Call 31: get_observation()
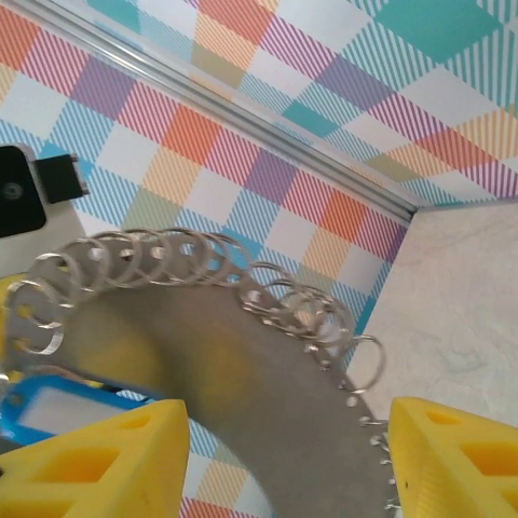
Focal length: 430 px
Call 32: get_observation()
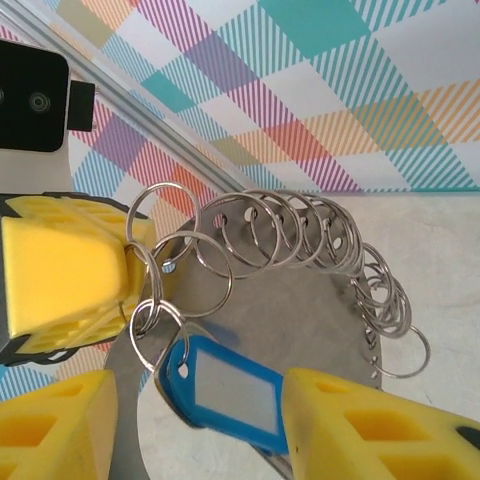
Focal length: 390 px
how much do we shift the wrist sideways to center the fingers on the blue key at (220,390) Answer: Right by 0.6 cm.
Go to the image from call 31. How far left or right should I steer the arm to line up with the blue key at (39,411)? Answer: Left by 6.6 cm.
